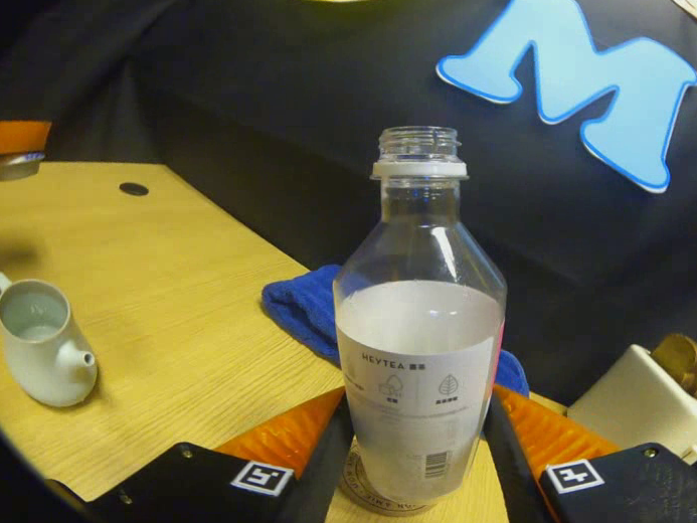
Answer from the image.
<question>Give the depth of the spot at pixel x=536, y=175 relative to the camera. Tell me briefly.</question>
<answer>Depth: 319 millimeters.</answer>
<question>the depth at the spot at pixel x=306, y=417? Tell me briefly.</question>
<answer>Close to 111 millimeters.</answer>
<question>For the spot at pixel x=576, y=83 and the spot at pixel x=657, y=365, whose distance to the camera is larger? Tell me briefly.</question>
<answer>Farther: the spot at pixel x=576, y=83</answer>
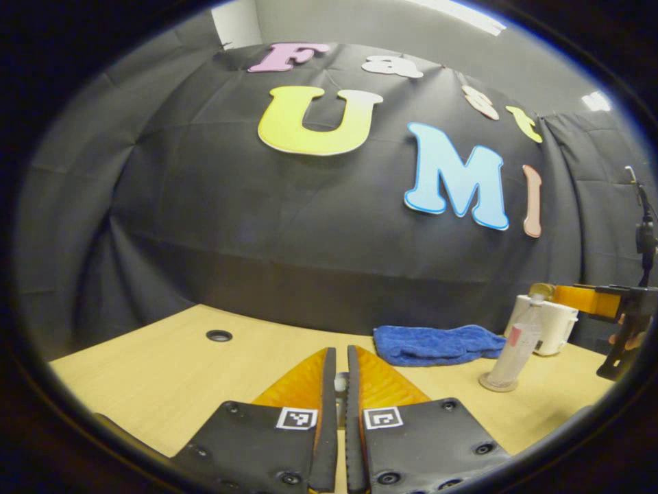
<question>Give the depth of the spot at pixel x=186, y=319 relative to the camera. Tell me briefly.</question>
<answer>Depth: 421 millimeters.</answer>
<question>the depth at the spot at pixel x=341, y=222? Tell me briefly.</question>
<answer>Close to 531 millimeters.</answer>
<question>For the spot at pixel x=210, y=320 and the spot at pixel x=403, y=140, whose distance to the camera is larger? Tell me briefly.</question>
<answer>Farther: the spot at pixel x=403, y=140</answer>
